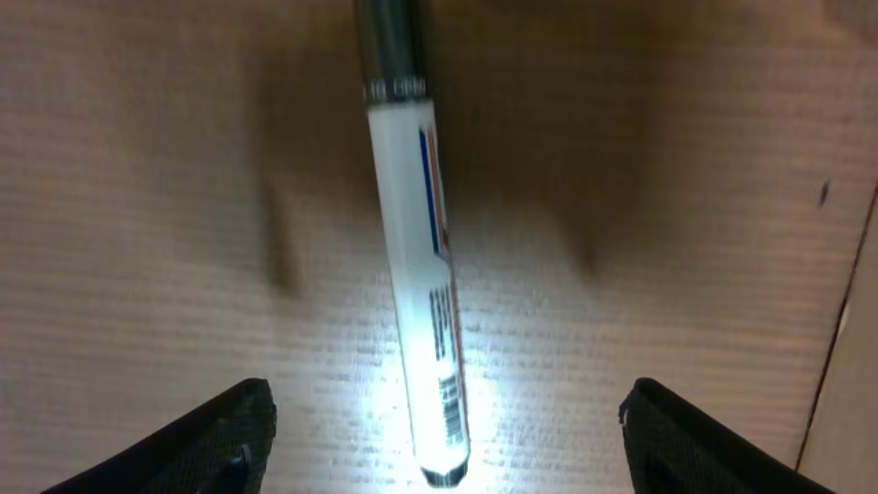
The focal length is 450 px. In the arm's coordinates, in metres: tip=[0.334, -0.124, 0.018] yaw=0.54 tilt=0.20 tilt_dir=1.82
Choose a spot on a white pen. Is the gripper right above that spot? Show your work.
White pen: pixel (388, 28)
Where the gripper would land: (434, 371)
Gap right in the image ≈ -0.010 m
Gap up in the image ≈ 0.077 m
Image right, in the arm's axes = (cos(yaw), sin(yaw)) = (cos(0.54), sin(0.54)) = (0.858, 0.514)
Image up, in the arm's axes = (-sin(yaw), cos(yaw)) = (-0.514, 0.858)
Move = gap right * image right + gap up * image up = -0.010 * (0.858, 0.514) + 0.077 * (-0.514, 0.858) = (-0.048, 0.061) m
Goal = tip + move = (0.334, -0.124) + (-0.048, 0.061) = (0.286, -0.063) m
Length of the move = sqrt((-0.048)^2 + 0.061^2) = 0.078 m
Lined up (within 0.02 m)? 0.078 >= 0.02, so no
